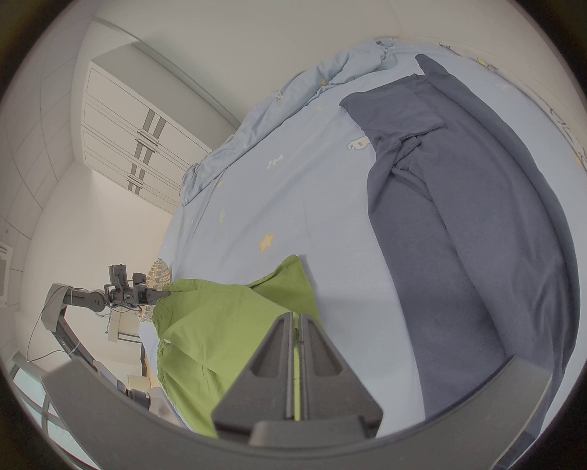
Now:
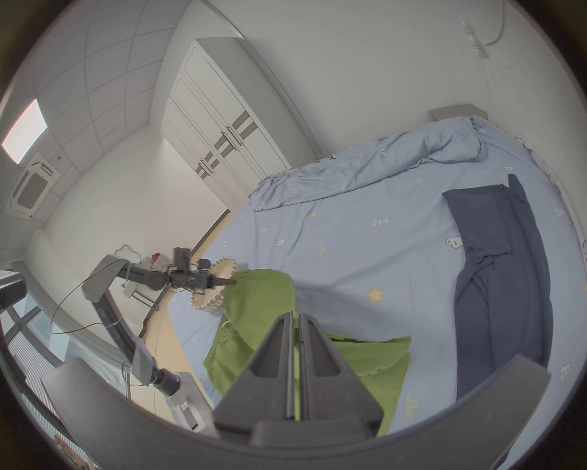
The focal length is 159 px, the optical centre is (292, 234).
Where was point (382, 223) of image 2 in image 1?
[276, 161]
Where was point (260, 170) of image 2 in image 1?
[184, 164]
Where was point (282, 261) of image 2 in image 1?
[196, 243]
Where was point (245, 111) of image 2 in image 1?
[150, 110]
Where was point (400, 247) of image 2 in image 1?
[293, 175]
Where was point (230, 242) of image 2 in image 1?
[167, 245]
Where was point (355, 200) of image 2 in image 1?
[256, 152]
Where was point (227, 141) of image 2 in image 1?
[144, 147]
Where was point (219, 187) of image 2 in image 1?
[155, 197]
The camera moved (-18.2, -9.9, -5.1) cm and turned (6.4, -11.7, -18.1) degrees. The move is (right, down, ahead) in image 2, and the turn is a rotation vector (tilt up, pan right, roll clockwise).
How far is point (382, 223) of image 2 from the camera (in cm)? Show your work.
In image 1: (276, 161)
Lens distortion: too large to triangulate
Estimated depth ≈ 43.9 cm
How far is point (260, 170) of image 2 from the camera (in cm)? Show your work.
In image 1: (184, 164)
Lens distortion: too large to triangulate
Estimated depth ≈ 156.5 cm
